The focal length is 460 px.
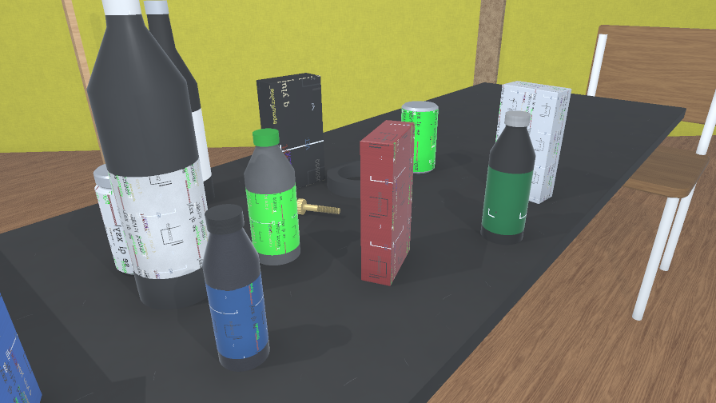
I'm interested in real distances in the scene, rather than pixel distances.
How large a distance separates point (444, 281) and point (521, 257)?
0.12 m

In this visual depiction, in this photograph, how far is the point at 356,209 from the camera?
0.72m

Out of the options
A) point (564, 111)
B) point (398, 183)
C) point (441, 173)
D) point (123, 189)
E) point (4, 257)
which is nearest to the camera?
point (123, 189)

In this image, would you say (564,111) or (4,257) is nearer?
(4,257)

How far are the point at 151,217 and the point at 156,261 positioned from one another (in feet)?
0.17

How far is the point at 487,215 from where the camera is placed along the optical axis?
2.027 feet

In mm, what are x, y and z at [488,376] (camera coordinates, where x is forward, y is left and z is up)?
(1279, -362, -484)

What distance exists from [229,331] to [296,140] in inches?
16.59

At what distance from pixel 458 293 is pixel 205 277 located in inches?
10.98

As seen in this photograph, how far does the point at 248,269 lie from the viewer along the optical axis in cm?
38.3

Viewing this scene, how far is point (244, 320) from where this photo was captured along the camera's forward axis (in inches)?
15.65

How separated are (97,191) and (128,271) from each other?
103 millimetres

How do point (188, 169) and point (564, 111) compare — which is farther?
point (564, 111)

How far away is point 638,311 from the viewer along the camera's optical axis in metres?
1.47

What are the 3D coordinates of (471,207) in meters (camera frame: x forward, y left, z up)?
(0.723, -0.179, -0.009)

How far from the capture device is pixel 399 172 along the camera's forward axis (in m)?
0.50

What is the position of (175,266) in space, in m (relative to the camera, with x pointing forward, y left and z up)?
(0.481, 0.191, -0.068)

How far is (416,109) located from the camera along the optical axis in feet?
2.64

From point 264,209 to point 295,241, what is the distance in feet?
0.21

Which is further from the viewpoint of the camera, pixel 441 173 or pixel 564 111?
pixel 441 173

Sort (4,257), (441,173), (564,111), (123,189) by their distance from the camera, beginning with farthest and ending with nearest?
1. (441,173)
2. (564,111)
3. (4,257)
4. (123,189)

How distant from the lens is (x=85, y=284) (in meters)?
0.55

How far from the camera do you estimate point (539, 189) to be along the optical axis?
28.40 inches
